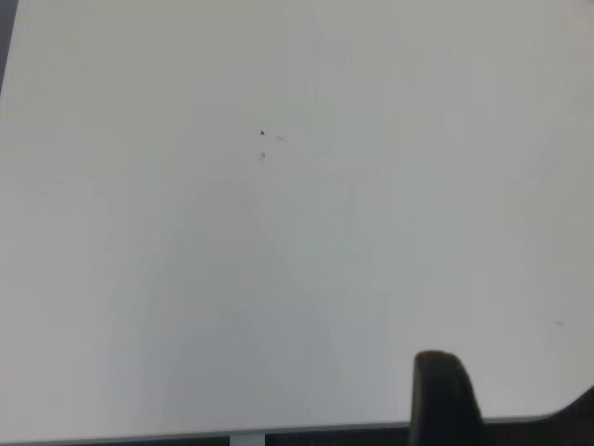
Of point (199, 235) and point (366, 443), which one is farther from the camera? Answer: Point (366, 443).
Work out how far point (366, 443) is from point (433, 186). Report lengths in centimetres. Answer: 89.8 centimeters.
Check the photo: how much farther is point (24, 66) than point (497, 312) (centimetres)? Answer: 12.8 centimeters.
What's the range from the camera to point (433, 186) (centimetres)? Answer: 53.3 centimeters.
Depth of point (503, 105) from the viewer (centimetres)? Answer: 56.6 centimeters.
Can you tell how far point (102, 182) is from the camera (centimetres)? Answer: 55.0 centimeters.
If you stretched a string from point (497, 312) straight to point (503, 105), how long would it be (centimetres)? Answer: 18.0 centimeters.
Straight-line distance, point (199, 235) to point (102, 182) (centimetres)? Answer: 9.2 centimeters.
